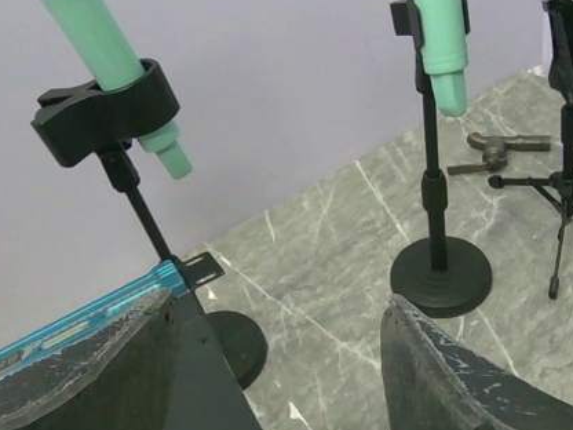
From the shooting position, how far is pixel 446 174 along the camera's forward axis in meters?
0.78

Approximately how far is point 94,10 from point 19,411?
1.189 feet

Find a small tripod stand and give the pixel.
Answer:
(565, 189)

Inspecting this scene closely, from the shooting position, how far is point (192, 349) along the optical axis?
12.12 inches

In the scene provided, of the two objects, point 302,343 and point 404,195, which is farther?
point 404,195

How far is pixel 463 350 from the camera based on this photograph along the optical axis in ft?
0.34

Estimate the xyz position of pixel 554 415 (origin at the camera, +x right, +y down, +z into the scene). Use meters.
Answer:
(0.034, 0.026, 0.074)

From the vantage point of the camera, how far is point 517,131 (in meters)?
0.82

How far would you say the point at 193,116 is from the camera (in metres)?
0.69

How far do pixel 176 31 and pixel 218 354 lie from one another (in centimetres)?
42.7

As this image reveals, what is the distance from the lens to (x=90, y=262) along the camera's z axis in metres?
0.72

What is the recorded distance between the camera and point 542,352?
0.56 m

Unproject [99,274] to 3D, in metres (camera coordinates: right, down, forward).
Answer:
(-0.228, 0.074, 0.733)

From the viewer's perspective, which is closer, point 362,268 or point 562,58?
point 562,58

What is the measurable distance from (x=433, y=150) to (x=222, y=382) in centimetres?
31.0

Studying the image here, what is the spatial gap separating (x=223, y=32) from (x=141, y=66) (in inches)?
10.17

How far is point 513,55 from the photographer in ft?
2.98

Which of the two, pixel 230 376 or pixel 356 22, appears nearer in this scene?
pixel 230 376
